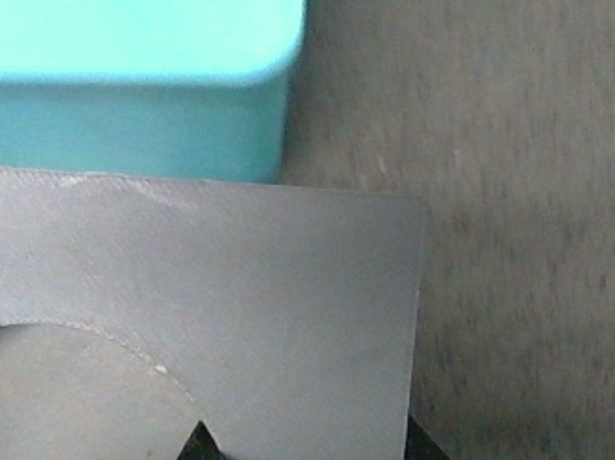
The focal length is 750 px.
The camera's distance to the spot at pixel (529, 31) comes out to 29.1 cm.
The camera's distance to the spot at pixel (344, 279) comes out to 8.7 cm.
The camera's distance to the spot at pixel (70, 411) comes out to 9.7 cm.
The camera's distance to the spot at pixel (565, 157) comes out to 27.6 cm.
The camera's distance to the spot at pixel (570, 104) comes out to 28.2 cm.
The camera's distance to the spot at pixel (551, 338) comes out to 25.6 cm.
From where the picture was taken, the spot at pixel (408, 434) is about 9.4 cm away.
